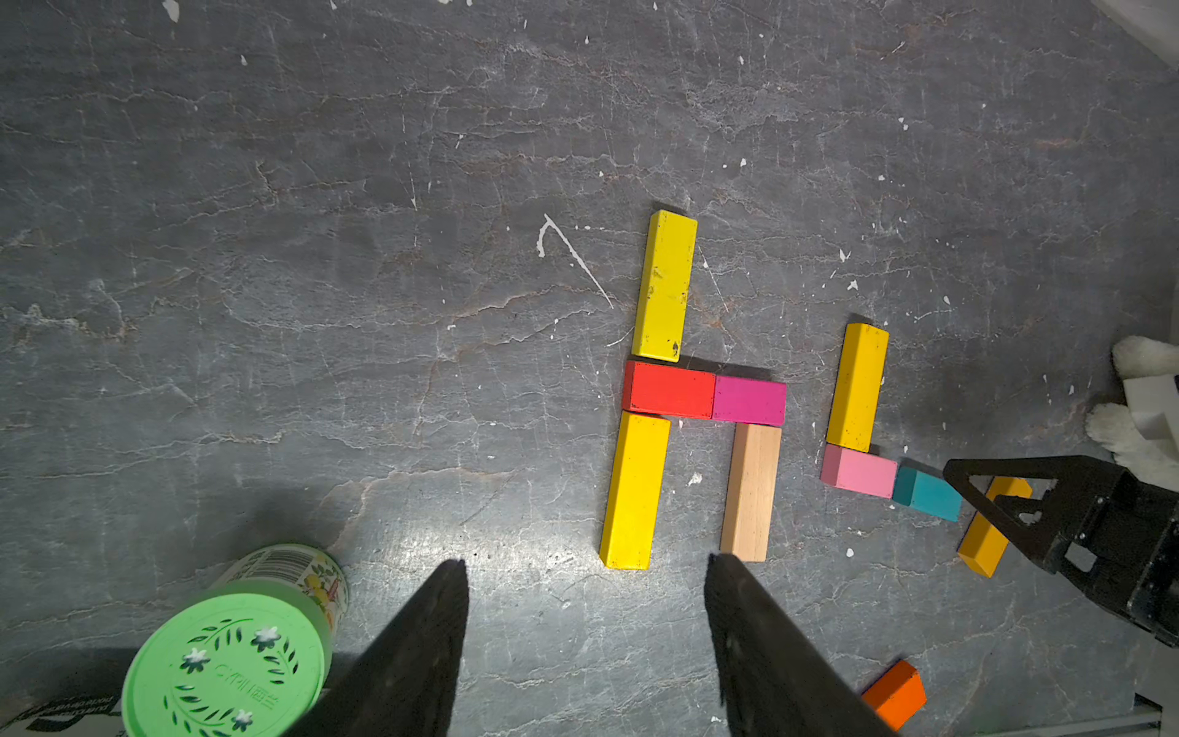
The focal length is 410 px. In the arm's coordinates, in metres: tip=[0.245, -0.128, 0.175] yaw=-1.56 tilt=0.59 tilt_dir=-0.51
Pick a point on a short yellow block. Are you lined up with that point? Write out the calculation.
Short yellow block: pixel (866, 344)
Going straight down, the gripper lands at: (502, 454)
Gap right in the picture ≈ 0.273 m
Gap up in the picture ≈ 0.065 m
Picture right, in the arm's axes = (cos(yaw), sin(yaw)) = (cos(-1.56), sin(-1.56)) = (0.011, -1.000)
Picture up, in the arm's axes = (-sin(yaw), cos(yaw)) = (1.000, 0.011)
Move = gap right * picture right + gap up * picture up = 0.273 * (0.011, -1.000) + 0.065 * (1.000, 0.011) = (0.068, -0.272) m
Target = tip + move = (0.245, -0.128) + (0.068, -0.272) = (0.313, -0.400) m
Distance to move = sqrt(0.068^2 + (-0.272)^2) = 0.280 m
Lined up (within 0.02 m)? 0.280 >= 0.02, so no
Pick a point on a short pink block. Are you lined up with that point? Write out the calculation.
Short pink block: pixel (857, 471)
Going straight down, the gripper lands at: (502, 454)
Gap right in the picture ≈ 0.263 m
Gap up in the picture ≈ -0.026 m
Picture right, in the arm's axes = (cos(yaw), sin(yaw)) = (cos(-1.56), sin(-1.56)) = (0.011, -1.000)
Picture up, in the arm's axes = (-sin(yaw), cos(yaw)) = (1.000, 0.011)
Move = gap right * picture right + gap up * picture up = 0.263 * (0.011, -1.000) + (-0.026) * (1.000, 0.011) = (-0.023, -0.263) m
Target = tip + move = (0.245, -0.128) + (-0.023, -0.263) = (0.222, -0.391) m
Distance to move = sqrt((-0.023)^2 + (-0.263)^2) = 0.264 m
Lined up (within 0.02 m)? 0.264 >= 0.02, so no
